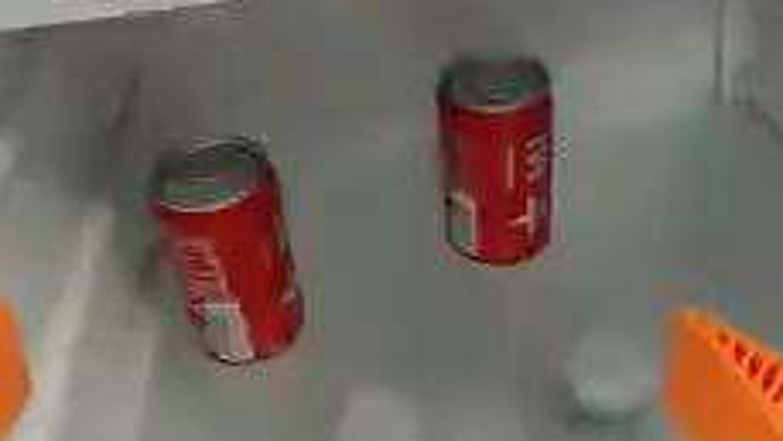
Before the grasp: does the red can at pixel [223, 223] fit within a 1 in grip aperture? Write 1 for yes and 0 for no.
0
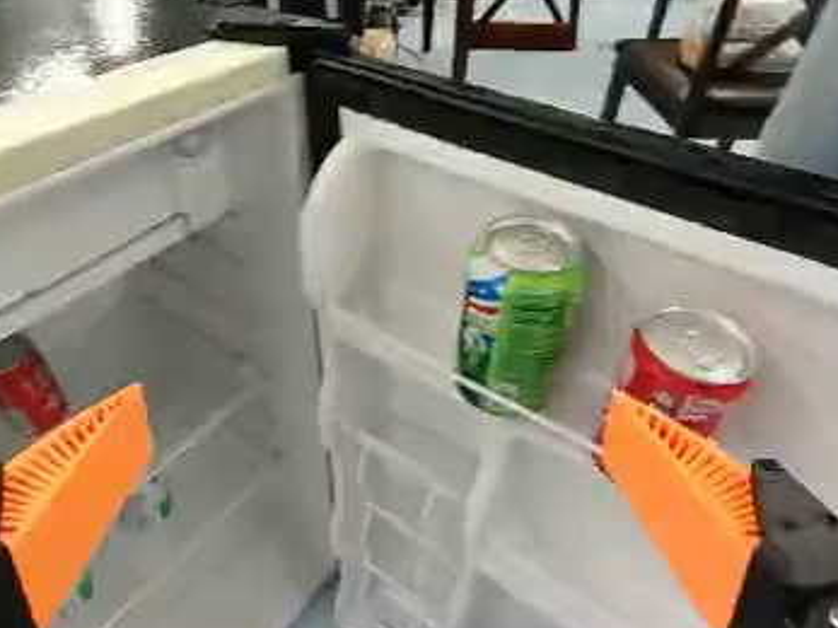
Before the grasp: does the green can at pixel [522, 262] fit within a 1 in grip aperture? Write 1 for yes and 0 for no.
0
